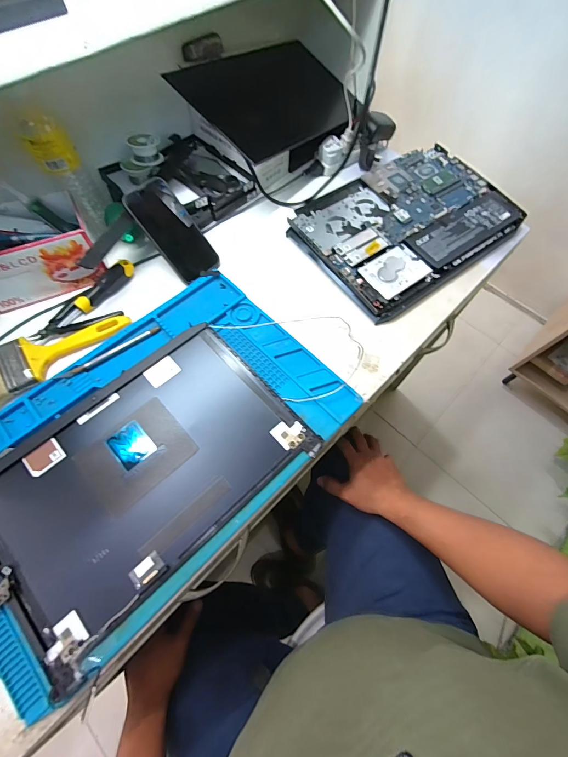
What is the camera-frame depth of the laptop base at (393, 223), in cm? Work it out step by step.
Opposite edges: (330, 277), (479, 173)
Real size across the view: about 31.9 cm
Apparent size = sqrt((479 - 330)^2 + (277 - 173)^2) = 182 px
Focal length: about 330 px
Depth = focal length * real size / apparent size = 330 * 31.9 / 182 = 57.8 cm
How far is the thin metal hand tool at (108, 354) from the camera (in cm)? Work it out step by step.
Opposite edges: (62, 378), (160, 329)
Real size across the view: about 15.7 cm
Apparent size = sqrt((160 - 62)^2 + (378 - 329)^2) = 110 px
Depth = focal length * real size / apparent size = 330 * 15.7 / 110 = 47.1 cm
